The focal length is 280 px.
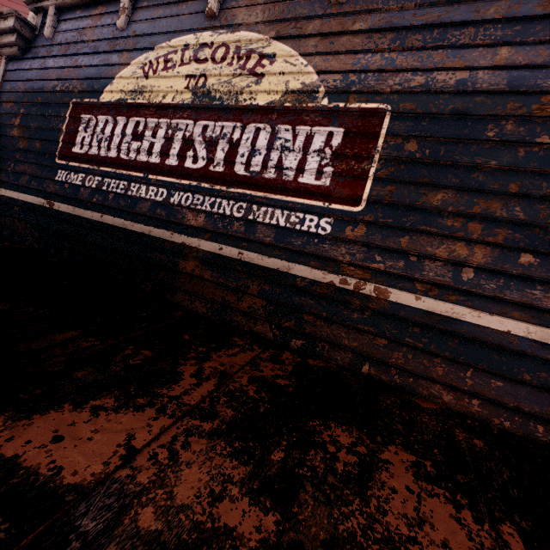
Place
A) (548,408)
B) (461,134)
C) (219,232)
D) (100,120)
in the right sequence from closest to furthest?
(548,408) → (461,134) → (219,232) → (100,120)

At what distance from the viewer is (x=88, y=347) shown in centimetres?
214

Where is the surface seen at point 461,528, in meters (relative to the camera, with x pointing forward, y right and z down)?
(1.29, 0.88, 1.19)

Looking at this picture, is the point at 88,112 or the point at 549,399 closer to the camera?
the point at 549,399

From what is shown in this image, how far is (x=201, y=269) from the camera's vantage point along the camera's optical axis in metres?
3.26

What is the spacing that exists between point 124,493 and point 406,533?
1.26 meters

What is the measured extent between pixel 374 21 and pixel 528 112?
172 cm

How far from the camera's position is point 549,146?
7.15 ft

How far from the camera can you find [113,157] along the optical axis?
4.02 m

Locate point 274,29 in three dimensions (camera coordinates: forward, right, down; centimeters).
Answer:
(322, -1, -287)

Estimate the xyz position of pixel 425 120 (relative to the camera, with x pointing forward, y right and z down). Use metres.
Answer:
(2.53, 1.39, -1.42)

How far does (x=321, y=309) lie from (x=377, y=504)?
5.13 ft

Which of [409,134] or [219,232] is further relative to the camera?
[219,232]

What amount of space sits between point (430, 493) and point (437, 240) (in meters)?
1.84

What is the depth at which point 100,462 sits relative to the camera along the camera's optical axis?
1.28m

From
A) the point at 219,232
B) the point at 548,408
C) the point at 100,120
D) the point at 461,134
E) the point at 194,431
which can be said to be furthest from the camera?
the point at 100,120

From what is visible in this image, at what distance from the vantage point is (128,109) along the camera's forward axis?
402 cm

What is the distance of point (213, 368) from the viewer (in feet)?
7.13

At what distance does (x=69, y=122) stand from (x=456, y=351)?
6201 mm

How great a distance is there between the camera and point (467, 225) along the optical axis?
91.6 inches

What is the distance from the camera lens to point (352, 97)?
280 cm

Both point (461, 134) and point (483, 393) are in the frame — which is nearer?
point (483, 393)

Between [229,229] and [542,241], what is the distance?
111 inches
